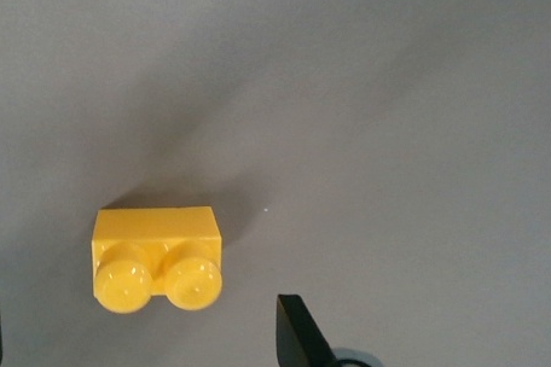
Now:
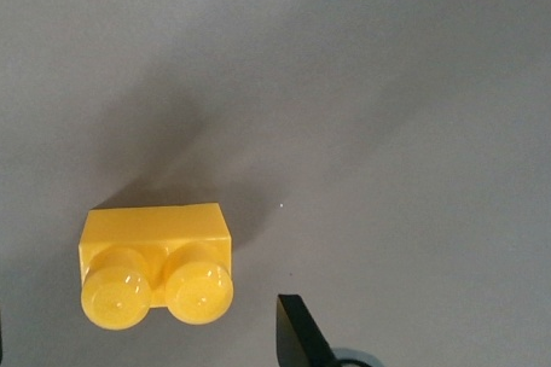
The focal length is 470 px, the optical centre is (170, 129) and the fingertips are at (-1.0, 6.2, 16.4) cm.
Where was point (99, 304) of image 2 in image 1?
[109, 292]
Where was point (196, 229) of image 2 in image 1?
[191, 230]
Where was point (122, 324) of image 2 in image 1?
[128, 308]
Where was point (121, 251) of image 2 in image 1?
[127, 247]
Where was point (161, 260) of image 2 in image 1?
[161, 255]
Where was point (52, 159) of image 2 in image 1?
[67, 164]
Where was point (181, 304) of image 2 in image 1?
[178, 293]
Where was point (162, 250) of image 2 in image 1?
[162, 246]
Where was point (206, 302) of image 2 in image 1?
[198, 292]
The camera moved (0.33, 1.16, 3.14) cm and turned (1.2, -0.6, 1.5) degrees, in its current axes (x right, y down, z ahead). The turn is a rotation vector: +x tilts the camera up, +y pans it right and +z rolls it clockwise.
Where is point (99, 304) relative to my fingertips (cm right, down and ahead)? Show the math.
Same point in image 1: (109, 292)
Lens distortion: small
Corrected for the turn = (109, 292) rotated by (-1.2, 0.6, -1.5) degrees = (118, 304)
Parallax in x = 118 - 99 = 19 px
Pixels from centre = 118 - 170 = -52 px
Depth = (focal length * move right - pixels from centre * move ahead) / parallax = (470 * 0.33 - (-52) * 3.14) / 19 = (155.1 - (-163.28)) / 19 = 318.38 / 19 = 16.8 cm
Right of the camera = (x - centre x) * depth / focal length = (99 - 170) * 16.8 / 470 = -2.5 cm
Down from the camera = (y - centre y) * depth / focal length = (304 - 129) * 16.8 / 470 = 6.3 cm
From the fingertips = (right, down, depth) - fingertips = (-2.5, 6.3, 16.8) - (-1.0, 6.2, 16.4) = (-1.5, 0.1, 0.4) cm
If I closed now, would that point be between the fingertips? yes
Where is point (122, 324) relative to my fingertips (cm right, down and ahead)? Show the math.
Same point in image 1: (128, 308)
Lens distortion: small
Corrected for the turn = (128, 308) rotated by (-1.2, 0.6, -1.5) degrees = (137, 320)
Parallax in x = 137 - 122 = 15 px
Pixels from centre = 137 - 170 = -33 px
Depth = (focal length * move right - pixels from centre * move ahead) / parallax = (470 * 0.33 - (-33) * 3.14) / 15 = (155.1 - (-103.62)) / 15 = 258.72 / 15 = 17.2 cm
Right of the camera = (x - centre x) * depth / focal length = (122 - 170) * 17.2 / 470 = -1.8 cm
Down from the camera = (y - centre y) * depth / focal length = (324 - 129) * 17.2 / 470 = 7.1 cm
From the fingertips = (right, down, depth) - fingertips = (-1.8, 7.1, 17.2) - (-1.0, 6.2, 16.4) = (-0.8, 0.9, 0.8) cm
If I closed now, would that point be between the fingertips? maybe
